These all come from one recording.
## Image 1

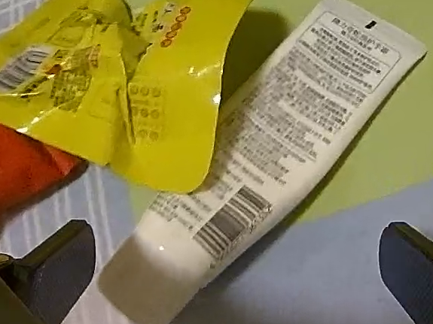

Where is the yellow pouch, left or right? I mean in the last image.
Left

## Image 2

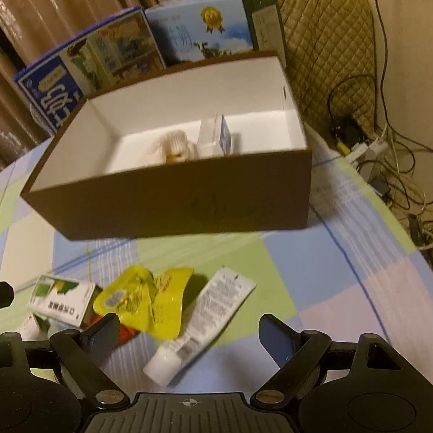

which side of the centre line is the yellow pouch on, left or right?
Left

